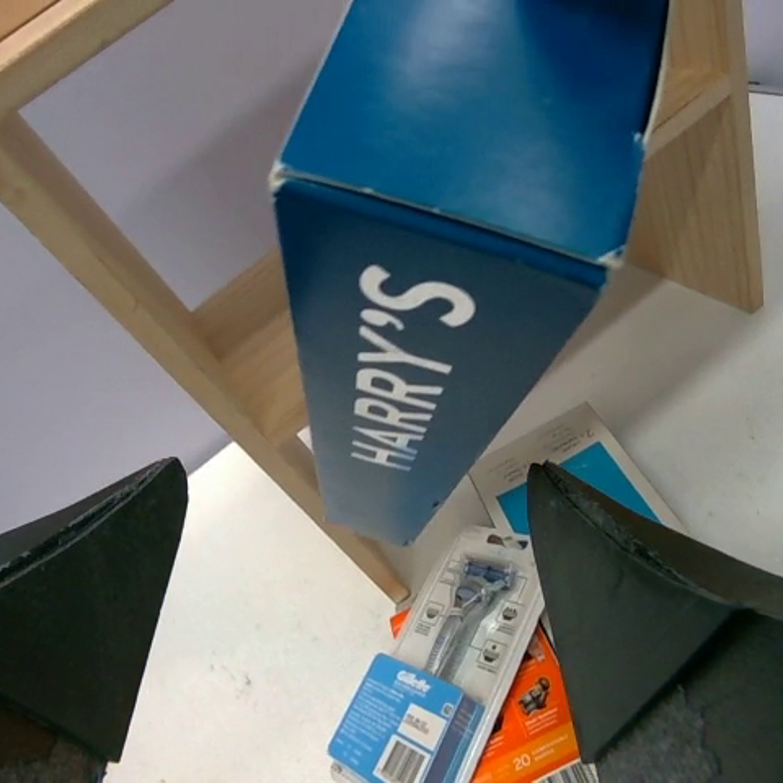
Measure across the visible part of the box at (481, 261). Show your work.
Real size ≈ 3.5 cm
Edge pixels: (278, 219), (602, 286)
Size in the image = √((602 − 278)² + (286 − 219)²) = 331 px
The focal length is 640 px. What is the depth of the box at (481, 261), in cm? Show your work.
Depth = focal length × real size / size in the image = 640 × 3.5 / 331 = 6.8 cm
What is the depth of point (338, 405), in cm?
11.9
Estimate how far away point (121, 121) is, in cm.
54.6
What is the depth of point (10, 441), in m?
0.629
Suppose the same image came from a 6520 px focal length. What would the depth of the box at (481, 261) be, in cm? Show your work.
Depth = focal length × real size / size in the image = 6520 × 3.5 / 331 = 68.9 cm
